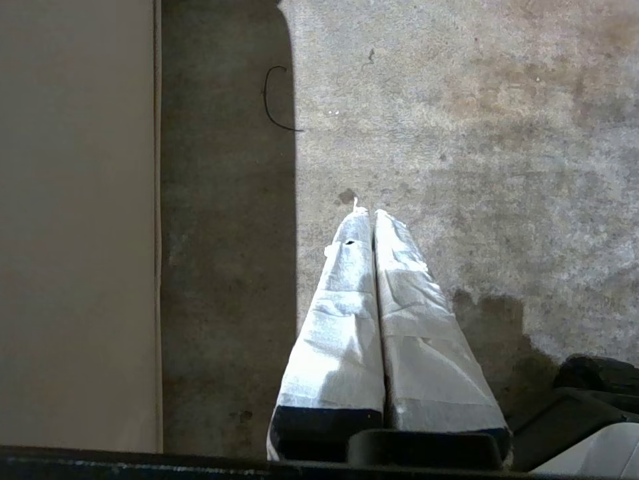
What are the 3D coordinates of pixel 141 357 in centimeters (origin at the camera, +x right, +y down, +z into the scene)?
(-15.7, 10.4, 38.1)

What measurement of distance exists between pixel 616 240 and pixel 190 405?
622 millimetres

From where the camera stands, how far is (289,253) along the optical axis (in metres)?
0.586

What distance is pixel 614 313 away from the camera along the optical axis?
1.866 ft

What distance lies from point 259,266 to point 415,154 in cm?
26.0

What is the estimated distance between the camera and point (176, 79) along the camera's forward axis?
23.28 inches

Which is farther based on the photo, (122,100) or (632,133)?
(632,133)

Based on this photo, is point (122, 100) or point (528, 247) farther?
point (528, 247)

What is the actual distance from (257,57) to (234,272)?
293 millimetres

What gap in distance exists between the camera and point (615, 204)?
569mm

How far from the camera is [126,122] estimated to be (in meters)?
0.341

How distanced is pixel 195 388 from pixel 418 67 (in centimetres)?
53.2

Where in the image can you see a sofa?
(43, 220)

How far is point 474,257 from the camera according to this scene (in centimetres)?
57.7

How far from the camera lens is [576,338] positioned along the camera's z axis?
571mm

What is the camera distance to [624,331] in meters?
0.568

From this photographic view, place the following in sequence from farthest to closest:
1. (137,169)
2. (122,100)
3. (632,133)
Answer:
(632,133), (137,169), (122,100)

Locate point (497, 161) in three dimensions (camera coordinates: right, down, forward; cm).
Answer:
(24.1, -10.5, 57.6)
